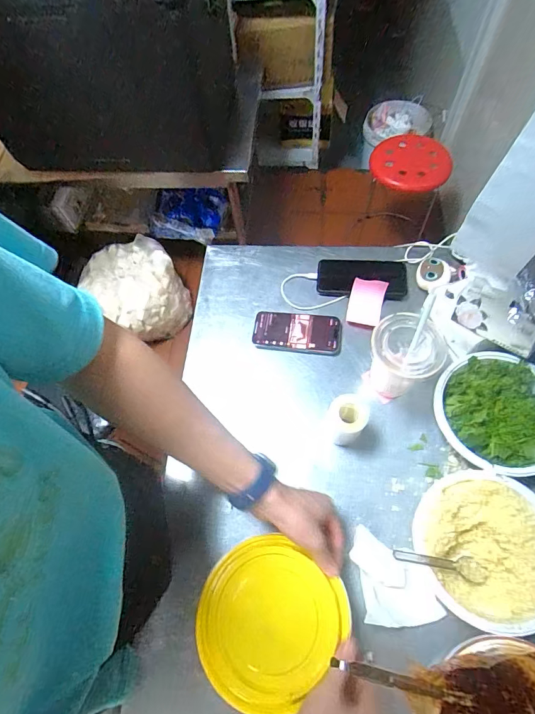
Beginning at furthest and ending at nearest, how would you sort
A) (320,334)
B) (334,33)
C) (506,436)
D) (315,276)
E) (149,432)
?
(334,33), (315,276), (320,334), (506,436), (149,432)

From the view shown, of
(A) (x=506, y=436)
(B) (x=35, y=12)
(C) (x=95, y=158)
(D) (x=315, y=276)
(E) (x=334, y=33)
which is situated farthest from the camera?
(E) (x=334, y=33)

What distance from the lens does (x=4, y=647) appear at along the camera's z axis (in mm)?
242

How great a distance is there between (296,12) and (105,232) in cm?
114.8

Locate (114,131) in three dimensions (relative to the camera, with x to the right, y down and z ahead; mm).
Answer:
(-466, -688, 1177)

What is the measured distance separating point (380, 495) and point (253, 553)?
0.641 feet

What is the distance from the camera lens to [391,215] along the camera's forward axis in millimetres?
1832

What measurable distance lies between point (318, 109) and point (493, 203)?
180.7 centimetres

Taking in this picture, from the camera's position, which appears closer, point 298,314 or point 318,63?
point 298,314

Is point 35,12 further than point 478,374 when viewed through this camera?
Yes

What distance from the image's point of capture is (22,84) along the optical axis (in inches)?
42.36

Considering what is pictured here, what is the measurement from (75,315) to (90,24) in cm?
100.3

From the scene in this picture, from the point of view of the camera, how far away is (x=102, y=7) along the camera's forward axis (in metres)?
0.856

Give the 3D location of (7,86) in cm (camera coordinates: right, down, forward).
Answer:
(-73.4, -76.3, 108.7)

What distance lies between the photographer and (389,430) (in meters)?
0.579

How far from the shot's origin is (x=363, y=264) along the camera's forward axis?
2.336ft

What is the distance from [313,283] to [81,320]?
476 mm

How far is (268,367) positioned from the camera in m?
0.638

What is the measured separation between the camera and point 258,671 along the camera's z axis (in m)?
0.403

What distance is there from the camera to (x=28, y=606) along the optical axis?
0.261 m

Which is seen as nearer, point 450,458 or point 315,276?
point 450,458

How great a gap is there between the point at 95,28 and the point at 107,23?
44 millimetres

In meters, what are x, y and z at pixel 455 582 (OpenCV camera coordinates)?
(0.234, 0.281, 0.480)
